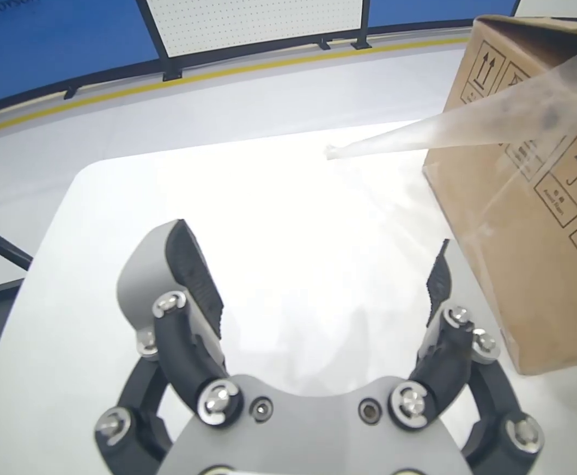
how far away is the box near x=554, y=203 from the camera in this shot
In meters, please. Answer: Depth: 0.136 m.
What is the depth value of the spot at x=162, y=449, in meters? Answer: About 0.073 m.
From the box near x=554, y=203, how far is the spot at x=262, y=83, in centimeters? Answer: My estimate is 185.9 cm.
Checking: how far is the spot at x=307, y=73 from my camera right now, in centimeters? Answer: 169.7 cm.
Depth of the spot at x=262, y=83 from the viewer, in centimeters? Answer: It's about 167.3 cm away.
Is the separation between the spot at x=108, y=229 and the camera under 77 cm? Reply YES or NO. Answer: YES.
